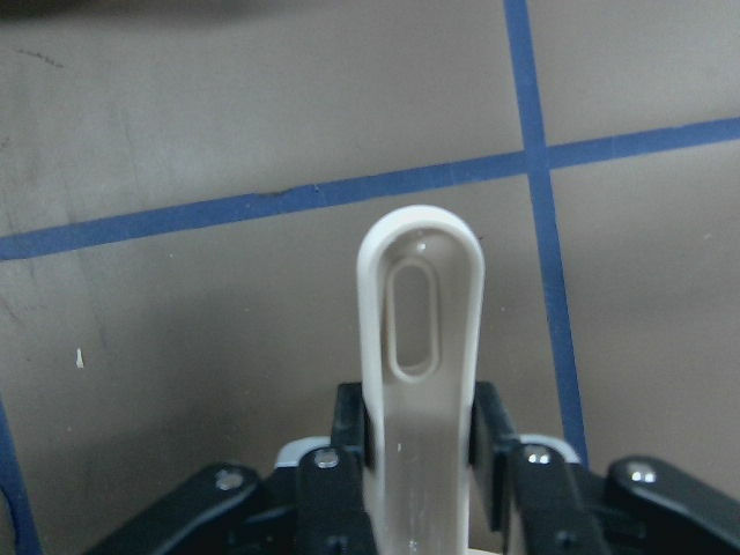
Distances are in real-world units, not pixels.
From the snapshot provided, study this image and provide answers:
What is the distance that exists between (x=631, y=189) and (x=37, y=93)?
24.5cm

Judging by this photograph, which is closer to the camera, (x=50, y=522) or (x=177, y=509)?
(x=177, y=509)

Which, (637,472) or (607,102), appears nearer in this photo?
(637,472)

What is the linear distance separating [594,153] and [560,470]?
0.167 meters

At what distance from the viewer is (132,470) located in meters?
0.224

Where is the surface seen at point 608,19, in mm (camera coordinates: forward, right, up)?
(227, 97, 108)

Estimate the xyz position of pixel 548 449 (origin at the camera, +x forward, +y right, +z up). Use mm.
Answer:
(110, 35, -35)

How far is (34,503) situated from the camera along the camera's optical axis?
8.69 inches

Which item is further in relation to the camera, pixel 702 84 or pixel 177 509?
pixel 702 84

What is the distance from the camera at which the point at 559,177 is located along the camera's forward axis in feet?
0.758

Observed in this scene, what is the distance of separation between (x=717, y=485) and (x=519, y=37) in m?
0.222

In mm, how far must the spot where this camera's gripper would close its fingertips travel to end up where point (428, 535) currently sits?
42

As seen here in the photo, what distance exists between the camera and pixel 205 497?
0.317 feet

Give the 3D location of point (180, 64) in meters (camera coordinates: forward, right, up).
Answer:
(0.212, -0.078, 0.083)

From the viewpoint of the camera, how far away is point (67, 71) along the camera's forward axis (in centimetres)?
20.8

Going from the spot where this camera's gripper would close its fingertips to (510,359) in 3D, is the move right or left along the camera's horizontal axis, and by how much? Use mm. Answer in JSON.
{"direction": "right", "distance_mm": 46}

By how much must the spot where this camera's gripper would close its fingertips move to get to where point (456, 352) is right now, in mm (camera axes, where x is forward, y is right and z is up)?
(-12, 10, 18)

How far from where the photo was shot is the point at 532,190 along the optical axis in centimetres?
23.0

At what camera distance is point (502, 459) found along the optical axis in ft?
0.387

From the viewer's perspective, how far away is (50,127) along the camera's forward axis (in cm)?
20.9

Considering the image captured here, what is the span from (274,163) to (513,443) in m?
0.148

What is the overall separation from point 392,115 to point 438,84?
23 mm

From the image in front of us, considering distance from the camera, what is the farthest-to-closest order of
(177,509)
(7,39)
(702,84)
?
(702,84), (7,39), (177,509)

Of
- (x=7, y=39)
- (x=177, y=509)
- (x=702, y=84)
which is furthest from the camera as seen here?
(x=702, y=84)

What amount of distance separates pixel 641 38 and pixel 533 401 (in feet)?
0.534

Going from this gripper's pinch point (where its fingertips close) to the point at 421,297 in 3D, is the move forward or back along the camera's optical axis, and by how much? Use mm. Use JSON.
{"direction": "forward", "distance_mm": 67}

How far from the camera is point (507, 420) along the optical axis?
12.9 centimetres
